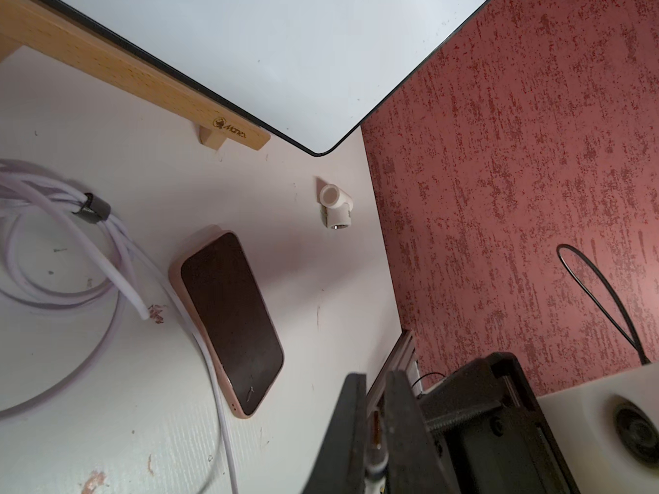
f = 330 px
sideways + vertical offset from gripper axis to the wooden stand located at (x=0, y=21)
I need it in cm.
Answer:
left by 17.5 centimeters, up by 8.9 centimeters
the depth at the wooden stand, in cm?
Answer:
about 15.2 centimeters
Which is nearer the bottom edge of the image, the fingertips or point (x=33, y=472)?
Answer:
point (x=33, y=472)
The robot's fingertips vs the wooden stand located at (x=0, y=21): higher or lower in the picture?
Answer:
lower
